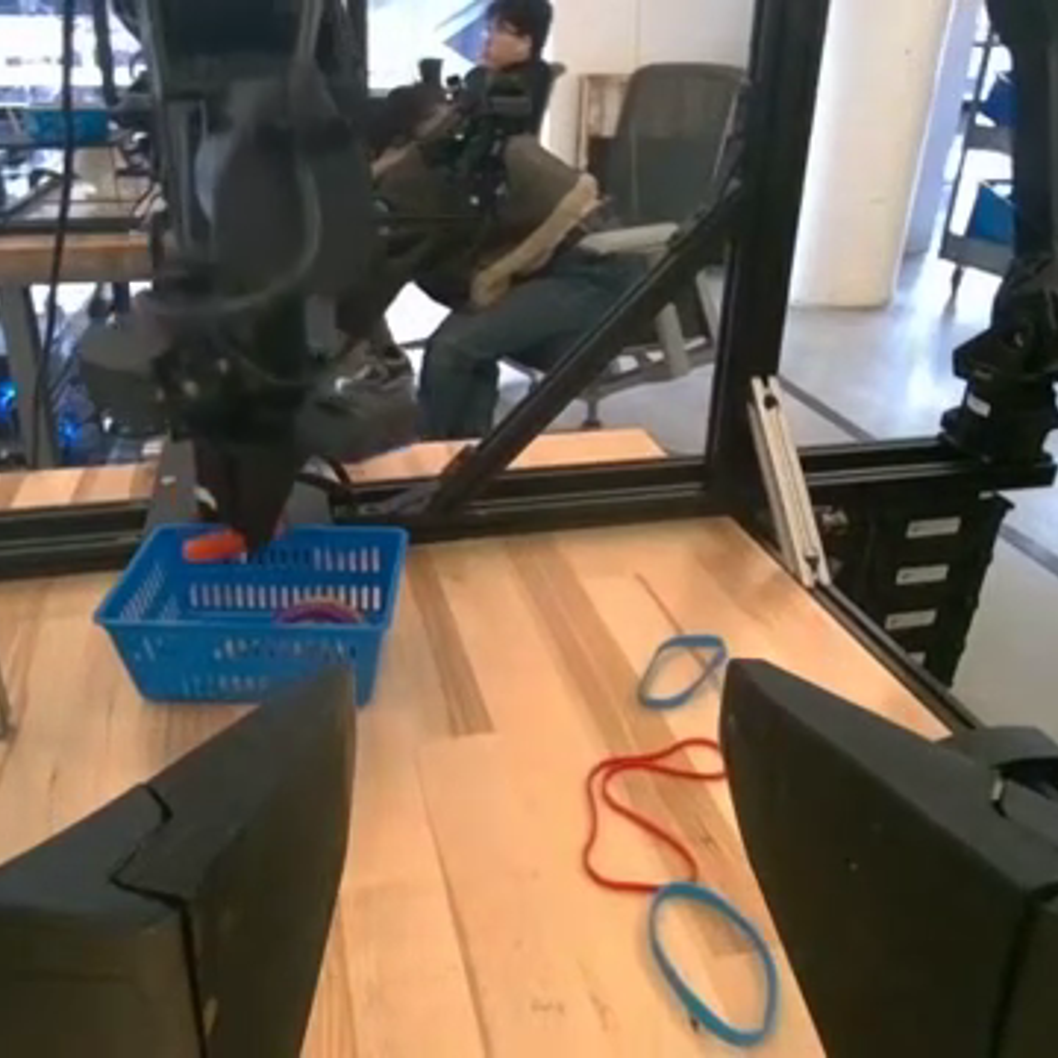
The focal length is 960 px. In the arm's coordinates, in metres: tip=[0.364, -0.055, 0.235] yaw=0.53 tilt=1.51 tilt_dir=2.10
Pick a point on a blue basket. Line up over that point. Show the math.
Blue basket: at (201, 630)
Where the gripper would land: below the image
Error right in the image ≈ -0.148 m
Error up in the image ≈ 0.335 m
Image right, in the arm's axes = (cos(yaw), sin(yaw)) = (cos(0.53), sin(0.53)) = (0.863, 0.506)
Image up, in the arm's axes = (-sin(yaw), cos(yaw)) = (-0.506, 0.863)
Move = error right × image right + error up × image up = -0.148 × (0.863, 0.506) + 0.335 × (-0.506, 0.863) = (-0.297, 0.214) m
New position = tip + move = (0.364, -0.055) + (-0.297, 0.214) = (0.067, 0.159) m
Length of the move = √((-0.297)² + 0.214²) = 0.366 m
Lined up already (within 0.02 m)? 0.366 ≥ 0.02, so no
